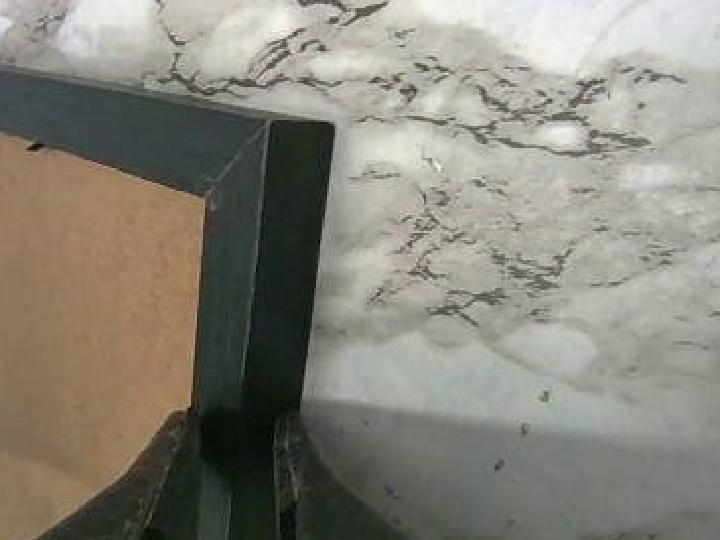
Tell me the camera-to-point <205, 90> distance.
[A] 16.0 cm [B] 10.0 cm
A
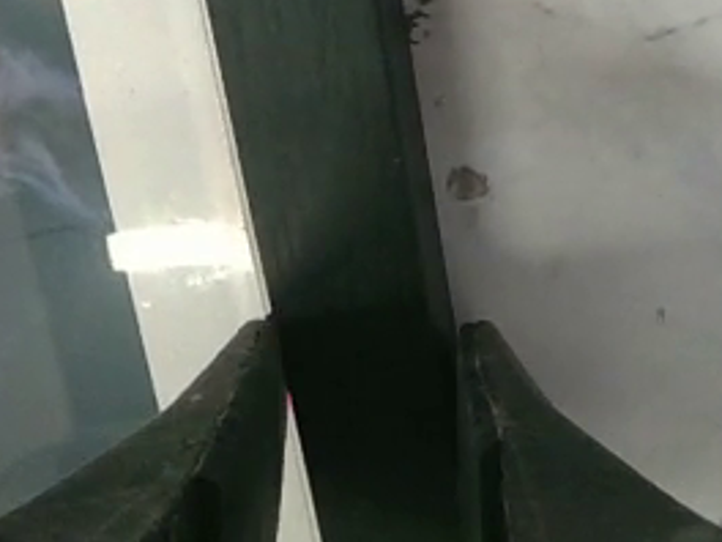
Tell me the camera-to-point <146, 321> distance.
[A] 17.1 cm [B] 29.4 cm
A
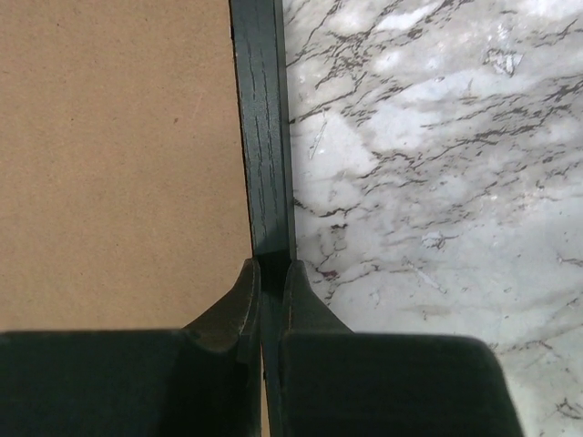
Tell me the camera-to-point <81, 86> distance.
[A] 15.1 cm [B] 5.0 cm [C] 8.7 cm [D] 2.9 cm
A
